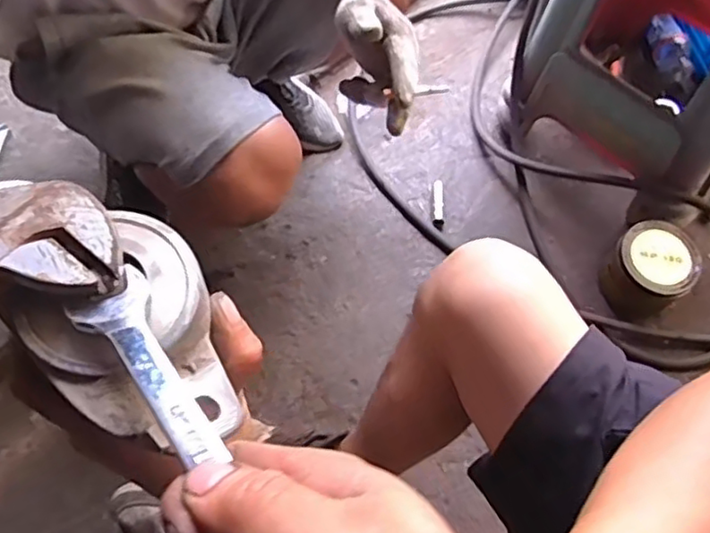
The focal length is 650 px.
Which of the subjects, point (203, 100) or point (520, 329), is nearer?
point (520, 329)

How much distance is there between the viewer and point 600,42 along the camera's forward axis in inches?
52.97

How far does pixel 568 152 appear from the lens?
1.23 metres

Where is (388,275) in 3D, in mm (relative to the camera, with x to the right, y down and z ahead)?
(55, 16, 1056)

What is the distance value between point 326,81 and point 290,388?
0.71 meters

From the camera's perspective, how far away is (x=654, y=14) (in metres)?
1.30

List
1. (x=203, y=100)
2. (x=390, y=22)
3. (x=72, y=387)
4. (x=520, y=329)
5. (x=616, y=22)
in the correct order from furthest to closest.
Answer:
1. (x=616, y=22)
2. (x=203, y=100)
3. (x=390, y=22)
4. (x=520, y=329)
5. (x=72, y=387)

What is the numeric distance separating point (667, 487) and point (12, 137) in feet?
4.23

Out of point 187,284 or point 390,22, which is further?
point 390,22

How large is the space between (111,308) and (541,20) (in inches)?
37.87

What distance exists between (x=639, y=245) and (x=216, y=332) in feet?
2.82

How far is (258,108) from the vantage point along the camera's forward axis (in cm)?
74.4

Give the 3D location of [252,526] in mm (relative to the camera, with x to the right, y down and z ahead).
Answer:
(-27, 69, 168)

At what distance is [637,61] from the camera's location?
1370mm

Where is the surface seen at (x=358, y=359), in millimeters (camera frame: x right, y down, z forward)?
(6, 143, 979)

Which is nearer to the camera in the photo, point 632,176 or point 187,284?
point 187,284

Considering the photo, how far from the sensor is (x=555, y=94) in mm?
1079

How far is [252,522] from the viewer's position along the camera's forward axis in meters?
0.17

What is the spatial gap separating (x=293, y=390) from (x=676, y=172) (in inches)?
26.95

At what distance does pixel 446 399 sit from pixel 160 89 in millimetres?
469

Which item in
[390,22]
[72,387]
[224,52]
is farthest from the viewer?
[224,52]

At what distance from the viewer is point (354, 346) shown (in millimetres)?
992

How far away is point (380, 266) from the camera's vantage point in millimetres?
1067
